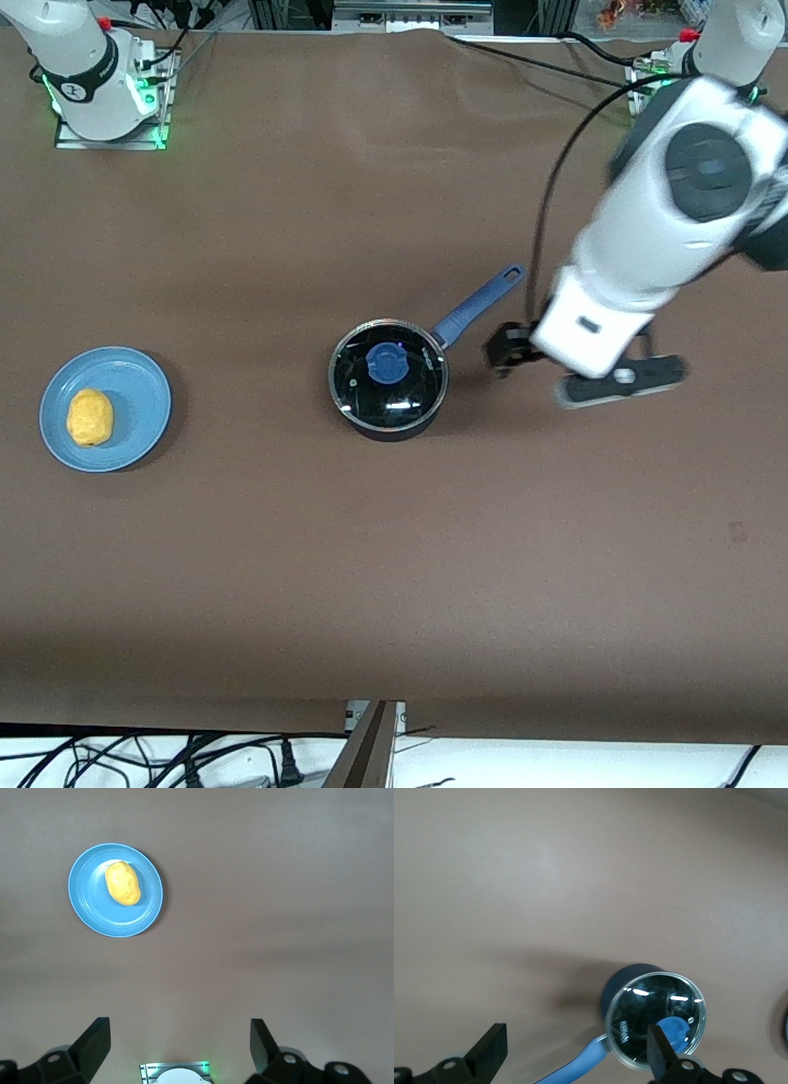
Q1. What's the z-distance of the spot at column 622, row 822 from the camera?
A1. I'd estimate 42.2 cm.

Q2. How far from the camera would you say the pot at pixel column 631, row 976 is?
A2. 39.0 cm or so.

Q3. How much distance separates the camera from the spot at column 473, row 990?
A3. I'd say 42.2 cm.

